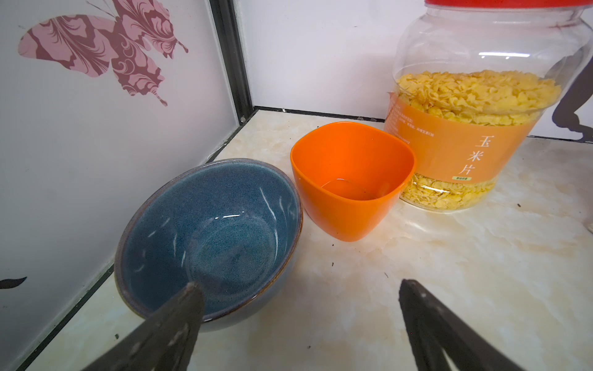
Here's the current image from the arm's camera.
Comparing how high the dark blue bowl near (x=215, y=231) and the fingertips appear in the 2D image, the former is higher.
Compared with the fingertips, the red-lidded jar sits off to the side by 145 millimeters to the right.
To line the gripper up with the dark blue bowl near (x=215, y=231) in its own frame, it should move 88 millimeters to the left and 57 millimeters down.
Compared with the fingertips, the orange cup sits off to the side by 71 millimeters to the right.
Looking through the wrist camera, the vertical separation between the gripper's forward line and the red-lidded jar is 92 millimeters up.
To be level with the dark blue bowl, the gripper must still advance 109 millimeters.
